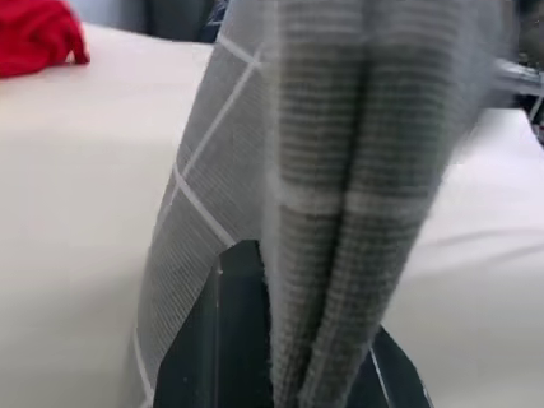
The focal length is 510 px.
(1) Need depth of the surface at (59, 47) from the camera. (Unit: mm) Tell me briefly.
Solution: Seen from the camera, the surface at (59, 47) lies at a depth of 519mm.
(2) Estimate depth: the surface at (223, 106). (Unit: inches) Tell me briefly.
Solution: The surface at (223, 106) lies at roughly 4.2in from the camera.
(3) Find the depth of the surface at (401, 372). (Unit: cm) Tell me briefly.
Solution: From where the picture was taken, the surface at (401, 372) is about 6.5cm away.
